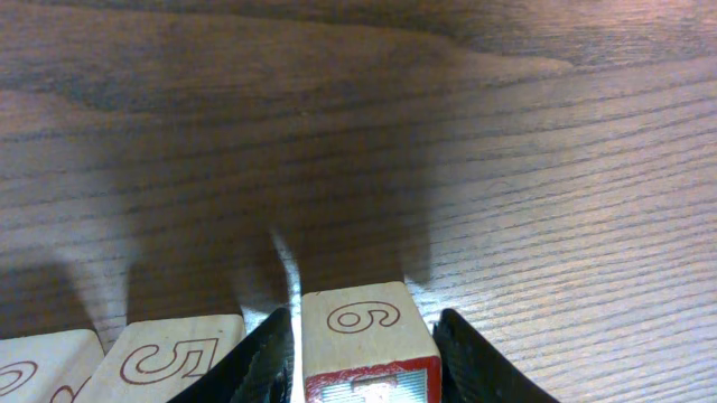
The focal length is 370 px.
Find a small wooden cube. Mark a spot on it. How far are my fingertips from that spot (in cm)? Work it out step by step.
Where the fingertips would meet: at (357, 330), depth: about 9.5 cm
Small wooden cube: at (372, 356), depth: about 7.7 cm
Ahead = object depth - fingertip depth = 7.7 - 9.5 = -1.8 cm
Right of the fingertips: about 0.3 cm
Down from the fingertips: about -0.1 cm
Distance = sqrt(ahead^2 + right^2 + down^2) = sqrt((-1.8)^2 + 0.3^2 + (-0.1)^2) = 1.8 cm
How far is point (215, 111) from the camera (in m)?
0.08
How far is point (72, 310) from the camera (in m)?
0.09
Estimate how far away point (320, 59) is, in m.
0.08
